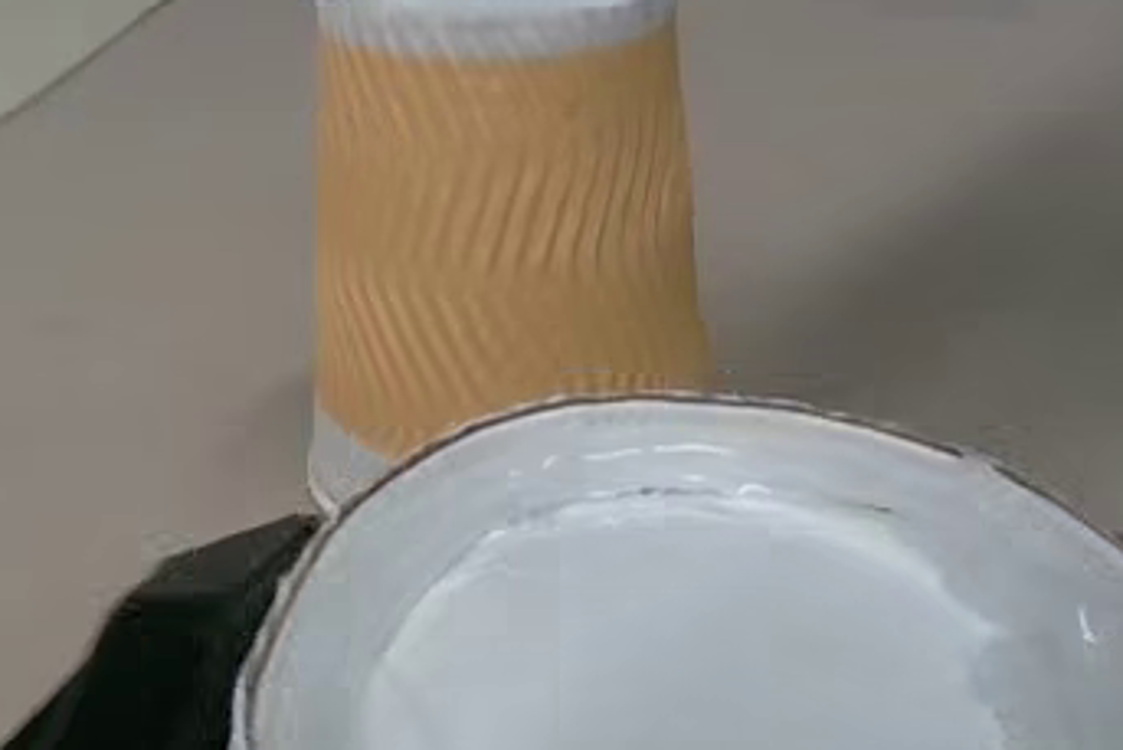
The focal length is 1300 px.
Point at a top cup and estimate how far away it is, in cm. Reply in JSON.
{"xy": [505, 152], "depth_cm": 17.5}
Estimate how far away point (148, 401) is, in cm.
25.0
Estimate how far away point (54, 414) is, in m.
0.247
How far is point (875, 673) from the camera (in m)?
0.067
